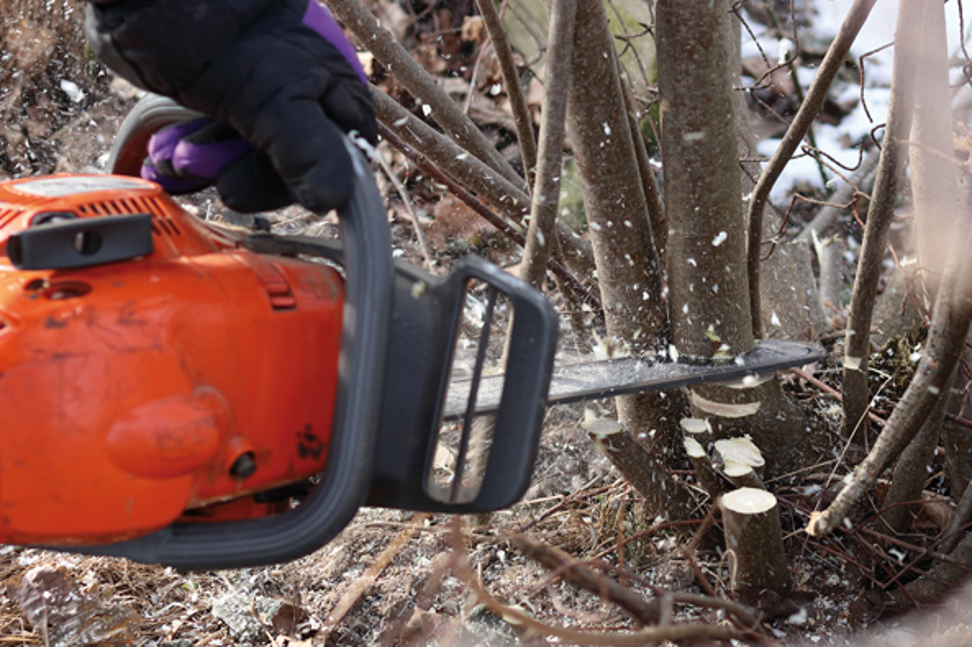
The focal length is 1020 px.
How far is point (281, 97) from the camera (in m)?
0.546
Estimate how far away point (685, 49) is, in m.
0.735
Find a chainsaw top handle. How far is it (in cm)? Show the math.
Position in the image: (346, 415)
Edge pixels: (251, 565), (369, 169)
Apparent size = sqrt((369 - 251)**2 + (565 - 169)**2) = 413 px
True size ~ 22.4 cm
Depth = focal length * true size / apparent size = 1020 * 22.4 / 413 = 55.3 cm
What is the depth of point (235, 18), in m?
0.544
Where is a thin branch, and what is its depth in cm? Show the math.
Position in the image: (474, 174)
Edge pixels: (371, 92), (592, 262)
Apparent size = sqrt((592 - 371)**2 + (262 - 92)**2) = 279 px
True size ~ 25.7 cm
Depth = focal length * true size / apparent size = 1020 * 25.7 / 279 = 94.0 cm
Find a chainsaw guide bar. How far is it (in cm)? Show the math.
Position in the image: (633, 377)
Edge pixels: (446, 403), (823, 354)
Apparent size = sqrt((823 - 446)**2 + (403 - 354)**2) = 380 px
True size ~ 27.8 cm
Depth = focal length * true size / apparent size = 1020 * 27.8 / 380 = 74.6 cm
